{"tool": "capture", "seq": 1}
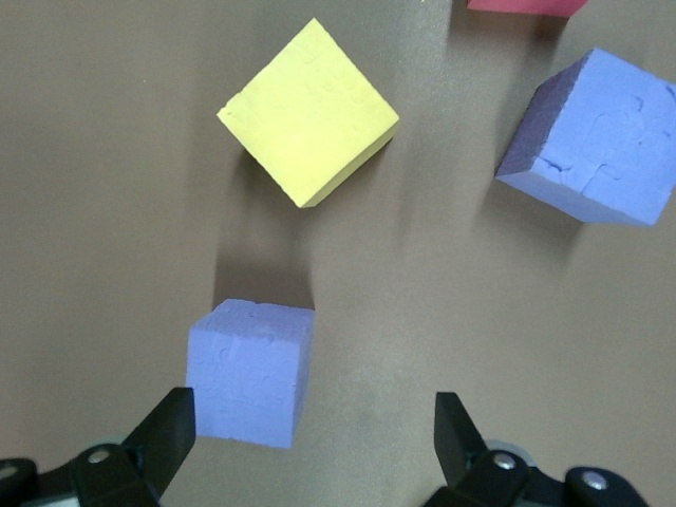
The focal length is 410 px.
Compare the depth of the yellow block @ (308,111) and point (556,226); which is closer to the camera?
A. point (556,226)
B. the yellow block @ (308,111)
B
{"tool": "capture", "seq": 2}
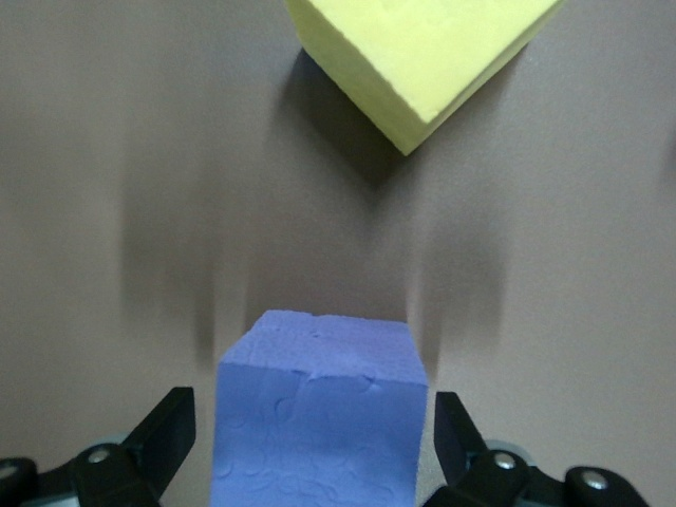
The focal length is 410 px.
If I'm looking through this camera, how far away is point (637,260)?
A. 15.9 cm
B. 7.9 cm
A
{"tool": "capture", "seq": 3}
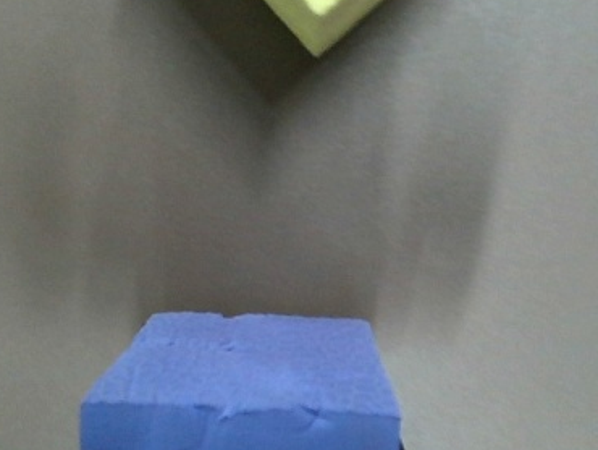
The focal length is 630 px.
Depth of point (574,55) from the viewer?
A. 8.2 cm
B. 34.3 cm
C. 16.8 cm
C
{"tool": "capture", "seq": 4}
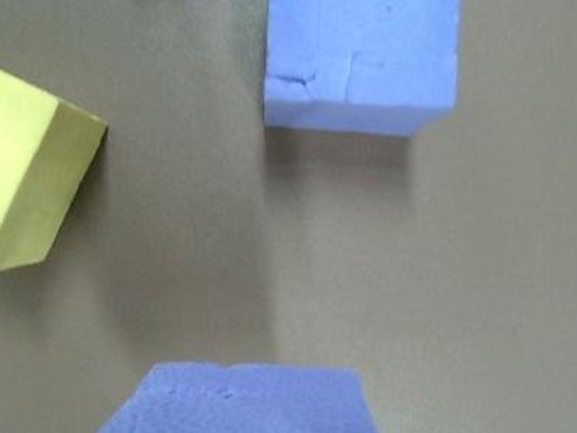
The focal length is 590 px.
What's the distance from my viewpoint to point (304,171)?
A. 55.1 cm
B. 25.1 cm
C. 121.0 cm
B
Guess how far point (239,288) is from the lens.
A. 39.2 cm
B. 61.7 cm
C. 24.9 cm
C
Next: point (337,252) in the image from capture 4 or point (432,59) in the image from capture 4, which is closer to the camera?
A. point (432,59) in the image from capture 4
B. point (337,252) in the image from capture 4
A
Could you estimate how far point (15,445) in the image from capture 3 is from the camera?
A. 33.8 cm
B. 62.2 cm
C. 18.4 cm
C
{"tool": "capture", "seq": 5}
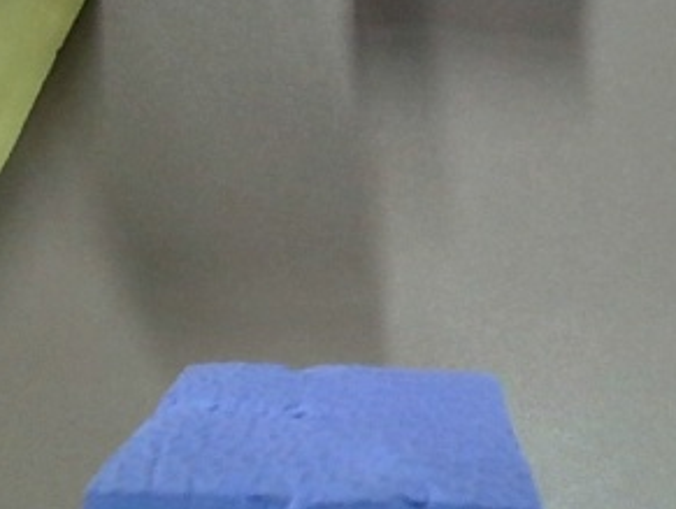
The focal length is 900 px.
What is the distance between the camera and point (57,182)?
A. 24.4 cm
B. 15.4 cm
A
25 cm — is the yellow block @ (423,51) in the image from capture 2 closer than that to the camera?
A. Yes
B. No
A
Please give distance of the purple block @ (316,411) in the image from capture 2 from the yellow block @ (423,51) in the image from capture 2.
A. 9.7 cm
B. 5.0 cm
A
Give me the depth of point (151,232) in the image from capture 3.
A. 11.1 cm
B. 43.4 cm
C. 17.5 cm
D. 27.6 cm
C
